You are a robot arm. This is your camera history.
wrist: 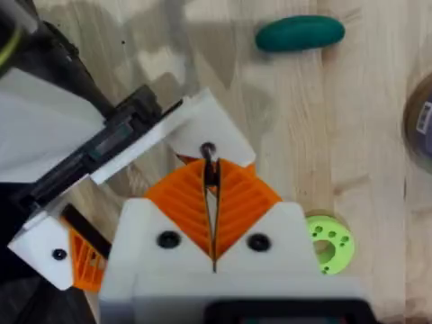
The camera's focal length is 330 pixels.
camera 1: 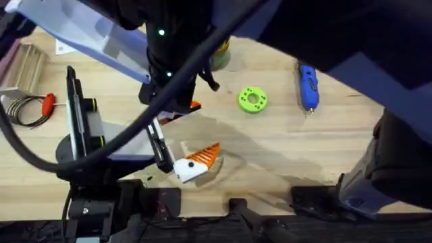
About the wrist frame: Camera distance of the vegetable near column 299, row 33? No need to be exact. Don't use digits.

Thirty-three centimetres.

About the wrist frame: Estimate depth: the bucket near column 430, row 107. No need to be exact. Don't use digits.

Thirty-four centimetres.

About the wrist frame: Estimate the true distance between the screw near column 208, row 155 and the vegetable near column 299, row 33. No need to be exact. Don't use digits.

Nineteen centimetres.

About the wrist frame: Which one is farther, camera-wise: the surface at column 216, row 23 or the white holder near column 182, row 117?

The surface at column 216, row 23.

